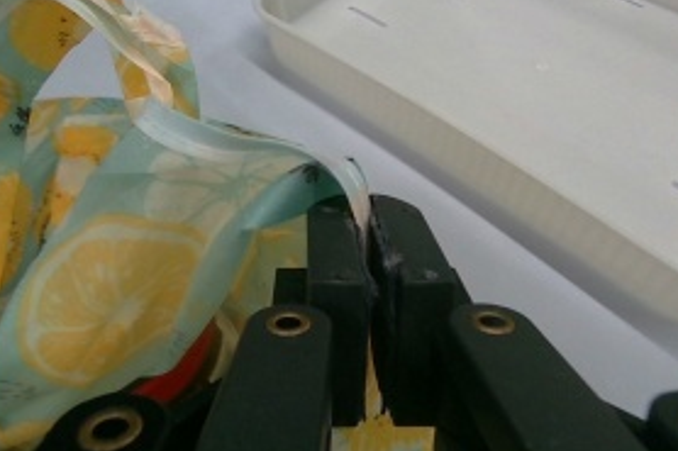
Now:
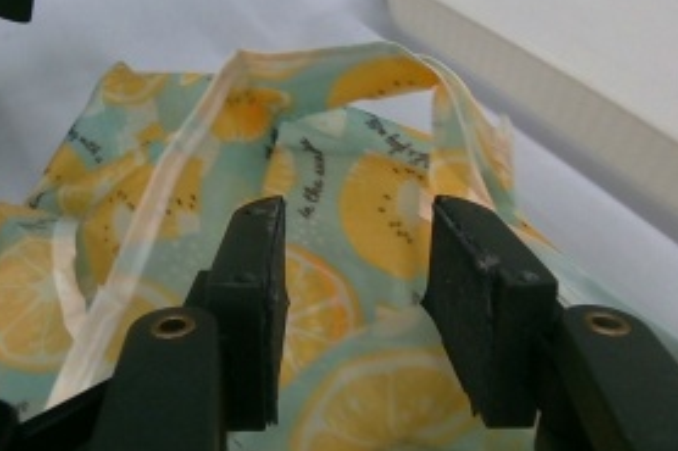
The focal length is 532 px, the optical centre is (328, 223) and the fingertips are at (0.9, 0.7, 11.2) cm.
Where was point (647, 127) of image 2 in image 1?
[479, 145]
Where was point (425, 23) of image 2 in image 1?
[299, 60]
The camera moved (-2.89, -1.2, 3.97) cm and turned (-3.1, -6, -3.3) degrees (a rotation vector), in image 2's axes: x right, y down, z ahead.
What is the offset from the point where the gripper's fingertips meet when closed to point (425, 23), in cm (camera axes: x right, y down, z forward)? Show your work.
In image 1: (299, 60)
Lens distortion: small
With the camera's turn undone = (299, 60) rotated by (3.1, 6, 3.3) degrees = (365, 28)
Parallax in x = 365 − 425 = -60 px
Pixels from centre = 365 − 328 = 37 px
Depth = (focal length × move right − pixels from centre × move ahead) ÷ parallax = (532 × (-2.89) − 37 × 3.97) ÷ (-60) = (-1537.48 − 146.89) ÷ (-60) = -1684.37 ÷ (-60) = 28.1 cm
Right of the camera = (x − centre x) × depth ÷ focal length = (425 − 328) × 28.1 ÷ 532 = 5.1 cm
Down from the camera = (y − centre y) × depth ÷ focal length = (23 − 223) × 28.1 ÷ 532 = -10.6 cm
Offset = (right, down, depth) − fingertips = (5.1, -10.6, 28.1) − (0.9, 0.7, 11.2) = (4.2, -11.3, 16.9) cm
Between the fingers? no
